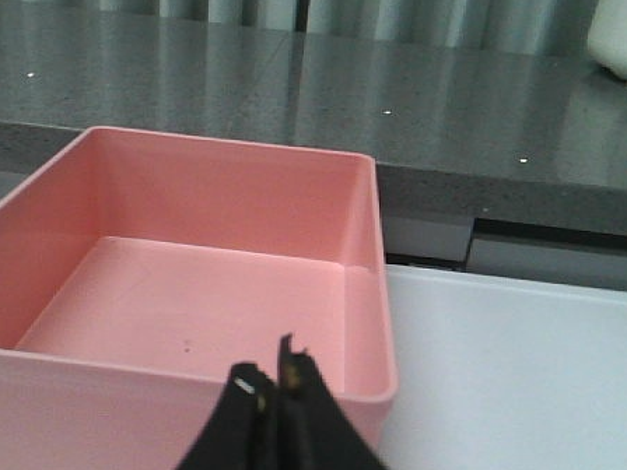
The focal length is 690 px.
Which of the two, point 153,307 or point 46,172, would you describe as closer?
point 46,172

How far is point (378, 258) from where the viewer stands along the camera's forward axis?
0.41 meters

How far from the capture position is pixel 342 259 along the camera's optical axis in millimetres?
609

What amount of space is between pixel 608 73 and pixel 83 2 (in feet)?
2.84

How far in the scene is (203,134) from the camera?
1.981ft

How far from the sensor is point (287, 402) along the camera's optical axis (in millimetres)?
96

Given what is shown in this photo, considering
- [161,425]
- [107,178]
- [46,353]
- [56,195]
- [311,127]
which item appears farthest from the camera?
[311,127]

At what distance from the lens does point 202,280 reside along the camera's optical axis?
1.827ft

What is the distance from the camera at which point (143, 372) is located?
0.953 feet

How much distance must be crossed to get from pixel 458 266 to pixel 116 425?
0.41 metres

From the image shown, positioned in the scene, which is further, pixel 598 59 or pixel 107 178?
pixel 598 59

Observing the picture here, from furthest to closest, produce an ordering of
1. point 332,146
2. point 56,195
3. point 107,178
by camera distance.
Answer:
point 332,146 → point 107,178 → point 56,195

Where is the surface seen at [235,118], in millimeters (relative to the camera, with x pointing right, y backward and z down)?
(-75, -663, -113)

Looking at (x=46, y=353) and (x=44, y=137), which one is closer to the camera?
(x=46, y=353)

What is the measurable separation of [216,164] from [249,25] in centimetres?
69.9

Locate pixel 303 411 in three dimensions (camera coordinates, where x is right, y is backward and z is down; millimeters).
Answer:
(-1, -93, 24)

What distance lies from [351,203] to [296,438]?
501 mm

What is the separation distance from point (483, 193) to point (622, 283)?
0.514ft

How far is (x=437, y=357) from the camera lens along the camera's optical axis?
510 mm

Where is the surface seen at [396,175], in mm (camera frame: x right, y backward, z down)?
(71, -597, -51)

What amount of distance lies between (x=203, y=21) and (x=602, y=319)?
0.80 m

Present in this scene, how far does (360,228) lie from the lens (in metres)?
0.54

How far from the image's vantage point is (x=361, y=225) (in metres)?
0.53
